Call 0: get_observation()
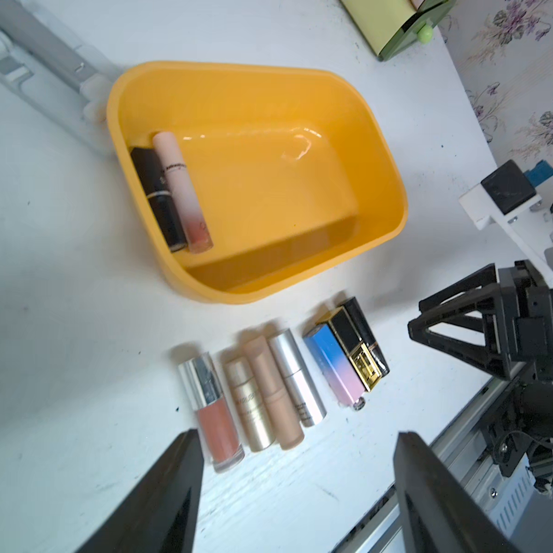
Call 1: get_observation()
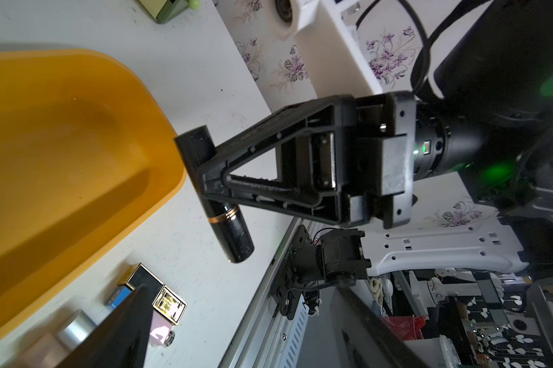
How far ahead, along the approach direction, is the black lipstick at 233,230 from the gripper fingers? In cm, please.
3.9 centimeters
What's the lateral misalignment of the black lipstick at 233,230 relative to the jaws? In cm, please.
left 1.0 centimeters
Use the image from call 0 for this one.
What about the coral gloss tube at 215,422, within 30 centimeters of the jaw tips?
yes
